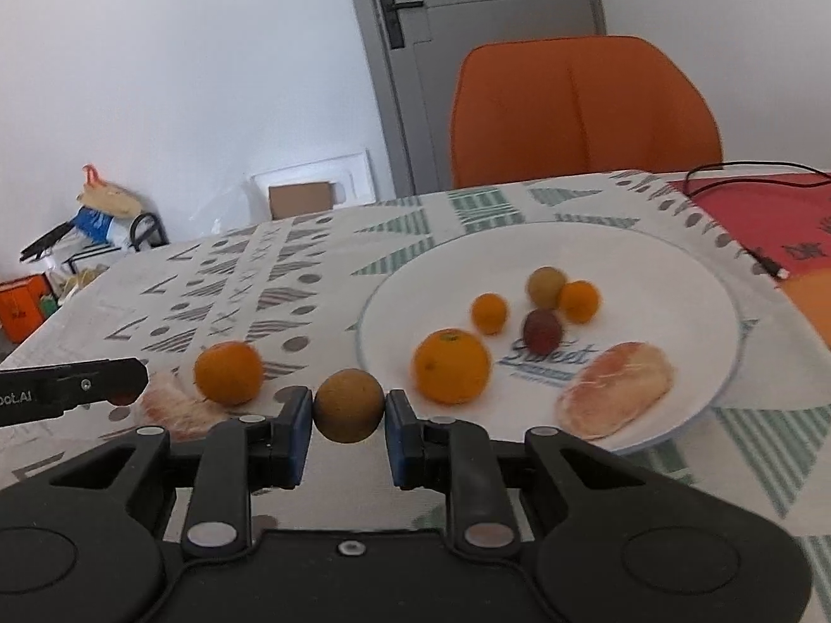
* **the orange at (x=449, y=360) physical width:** 0.037 m
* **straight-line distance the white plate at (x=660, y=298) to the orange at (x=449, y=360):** 0.138 m
